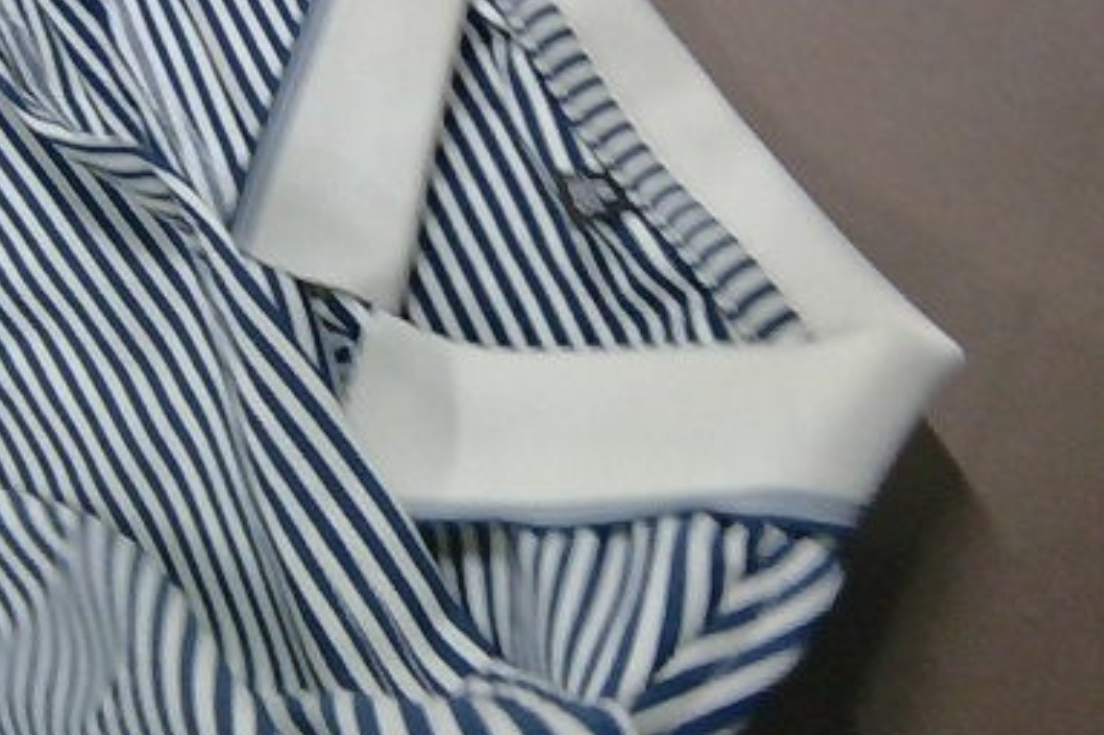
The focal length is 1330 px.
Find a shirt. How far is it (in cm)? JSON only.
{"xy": [177, 404], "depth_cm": 30.9}
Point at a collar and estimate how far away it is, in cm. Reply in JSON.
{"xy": [785, 433], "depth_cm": 24.7}
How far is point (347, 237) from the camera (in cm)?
30.2
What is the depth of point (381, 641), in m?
0.27
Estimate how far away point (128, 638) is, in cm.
29.3
